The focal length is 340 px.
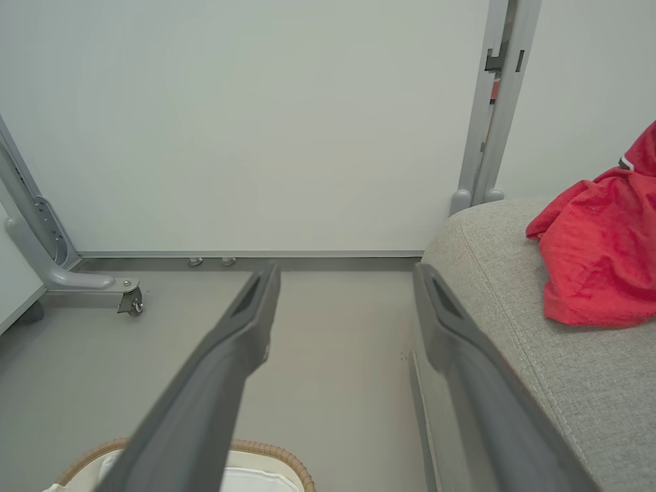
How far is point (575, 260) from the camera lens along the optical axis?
26.1cm

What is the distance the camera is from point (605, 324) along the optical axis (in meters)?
0.24

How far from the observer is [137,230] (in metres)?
0.81

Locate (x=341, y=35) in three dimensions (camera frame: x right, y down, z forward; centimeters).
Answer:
(2.3, -35.7, 56.1)

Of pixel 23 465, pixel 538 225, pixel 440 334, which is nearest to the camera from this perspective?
pixel 440 334

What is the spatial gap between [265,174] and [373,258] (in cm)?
36.6

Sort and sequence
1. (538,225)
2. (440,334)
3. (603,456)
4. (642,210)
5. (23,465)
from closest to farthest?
(440,334) → (603,456) → (642,210) → (538,225) → (23,465)

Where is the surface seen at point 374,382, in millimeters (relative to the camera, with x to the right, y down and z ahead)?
(85, 246, 605)

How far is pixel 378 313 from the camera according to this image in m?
0.74

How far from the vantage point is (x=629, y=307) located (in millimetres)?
239

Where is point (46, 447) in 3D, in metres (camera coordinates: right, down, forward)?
(-0.463, 0.332, 0.537)

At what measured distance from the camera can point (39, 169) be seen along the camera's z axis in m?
0.73

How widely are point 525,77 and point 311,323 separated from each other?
62.4 cm

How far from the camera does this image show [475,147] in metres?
0.66

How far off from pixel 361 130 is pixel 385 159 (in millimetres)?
77

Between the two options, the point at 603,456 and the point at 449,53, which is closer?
the point at 603,456

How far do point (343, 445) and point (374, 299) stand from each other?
32.7 centimetres

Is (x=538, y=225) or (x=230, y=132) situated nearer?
(x=538, y=225)

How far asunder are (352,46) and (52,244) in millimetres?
819

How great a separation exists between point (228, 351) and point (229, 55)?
25.25 inches

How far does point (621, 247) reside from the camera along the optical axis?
249 millimetres

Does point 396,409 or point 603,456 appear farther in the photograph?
point 396,409

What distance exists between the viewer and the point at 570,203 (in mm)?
286
